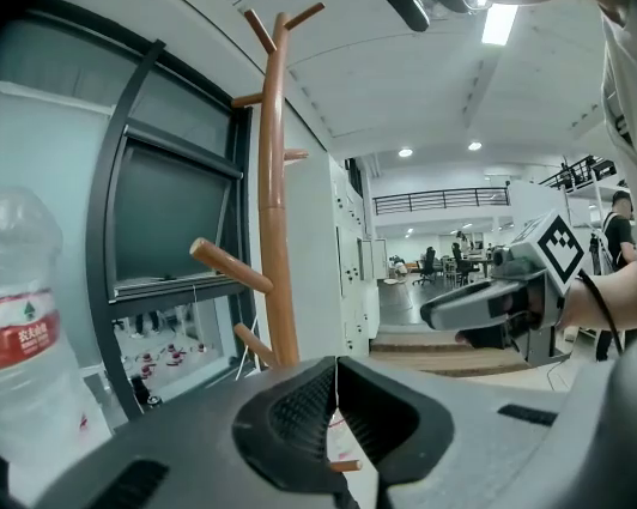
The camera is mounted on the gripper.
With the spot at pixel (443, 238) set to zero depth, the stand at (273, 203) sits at -590 cm.
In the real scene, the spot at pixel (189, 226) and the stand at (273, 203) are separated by 124 cm, point to point.
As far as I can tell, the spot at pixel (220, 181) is 127 cm from the camera.
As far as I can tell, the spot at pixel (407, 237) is 666 cm from the camera.
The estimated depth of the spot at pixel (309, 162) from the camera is 114 cm.
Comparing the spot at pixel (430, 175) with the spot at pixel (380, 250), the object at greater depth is the spot at pixel (430, 175).
